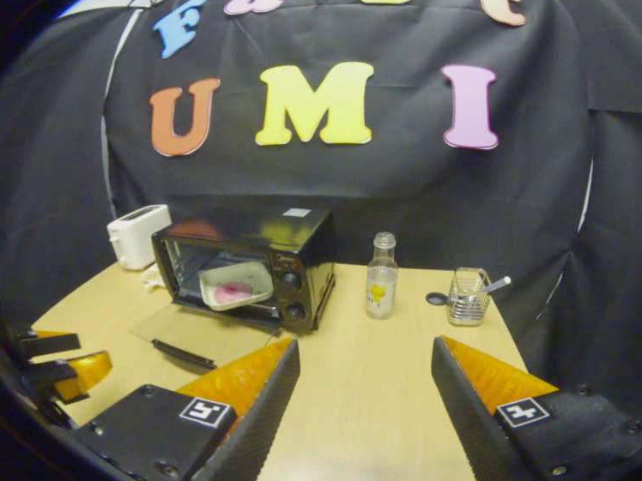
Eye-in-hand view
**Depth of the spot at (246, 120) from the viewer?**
Around 75.1 cm.

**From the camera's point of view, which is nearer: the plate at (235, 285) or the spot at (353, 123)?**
The plate at (235, 285) is in front.

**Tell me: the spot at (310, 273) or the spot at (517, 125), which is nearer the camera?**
Should be the spot at (310, 273).

